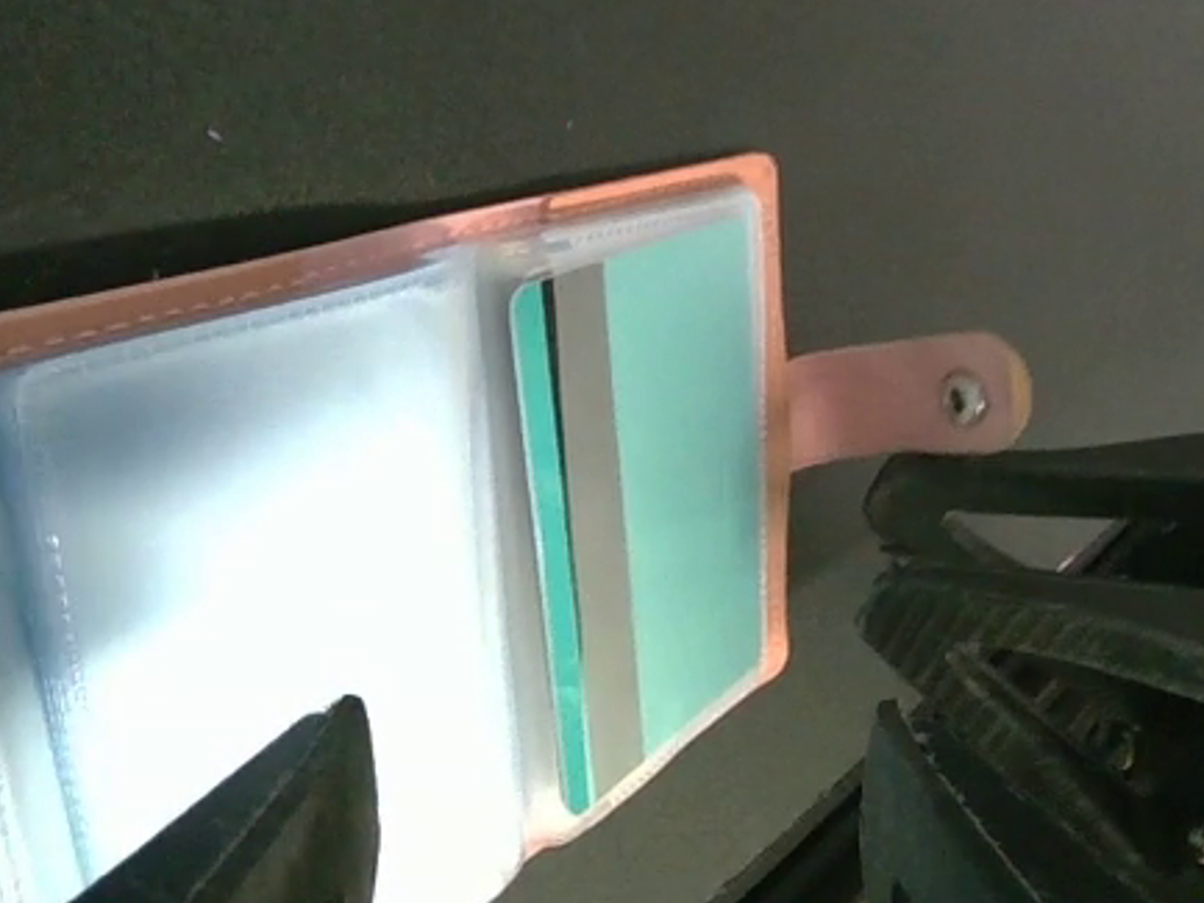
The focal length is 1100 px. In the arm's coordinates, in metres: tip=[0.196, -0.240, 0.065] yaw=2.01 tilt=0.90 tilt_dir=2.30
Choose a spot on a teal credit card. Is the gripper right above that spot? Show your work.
Teal credit card: pixel (640, 343)
Spot straight below the gripper: (313, 628)
Gap right in the picture: about 0.059 m
Gap up in the picture: about 0.025 m
Picture right, in the arm's axes = (cos(yaw), sin(yaw)) = (cos(2.01), sin(2.01)) = (-0.425, 0.905)
Picture up, in the arm's axes = (-sin(yaw), cos(yaw)) = (-0.905, -0.425)
Move = gap right * picture right + gap up * picture up = 0.059 * (-0.425, 0.905) + 0.025 * (-0.905, -0.425) = (-0.048, 0.043) m
New position = tip + move = (0.196, -0.240) + (-0.048, 0.043) = (0.148, -0.197) m
Length of the move = sqrt((-0.048)^2 + 0.043^2) = 0.064 m
Lined up (within 0.02 m)? 0.064 >= 0.02, so no
